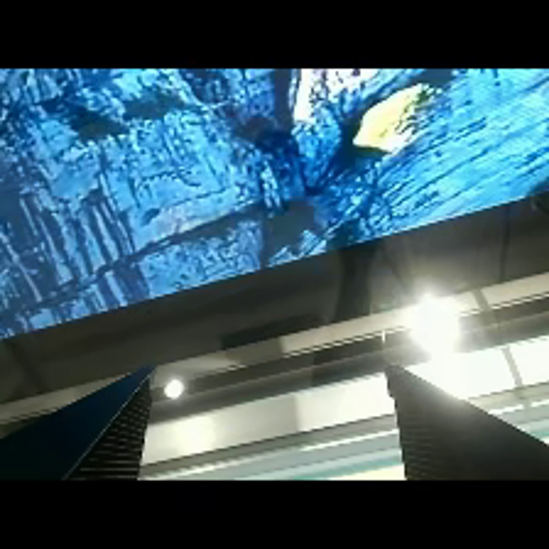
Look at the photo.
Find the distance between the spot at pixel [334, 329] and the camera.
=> 29.9 cm.
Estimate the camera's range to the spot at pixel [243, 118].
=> 25.5 cm.
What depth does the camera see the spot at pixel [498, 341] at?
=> 28.9 cm.
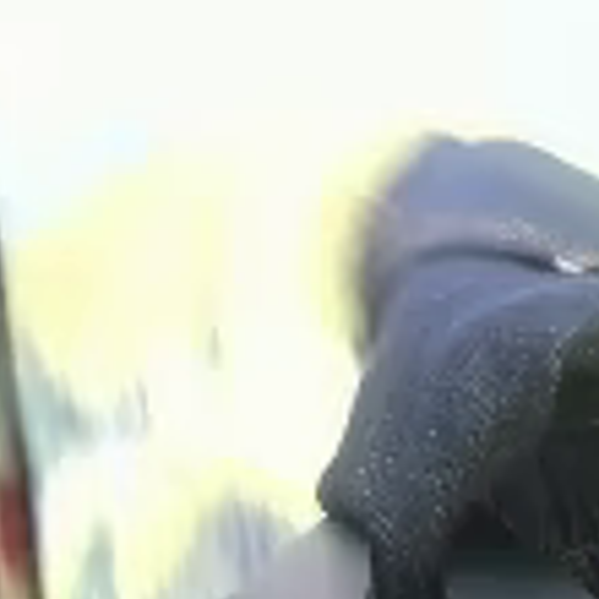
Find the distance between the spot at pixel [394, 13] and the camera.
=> 66.6 cm.
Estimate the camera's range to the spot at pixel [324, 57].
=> 70.0 cm.
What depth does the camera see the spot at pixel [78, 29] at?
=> 87.0 cm.
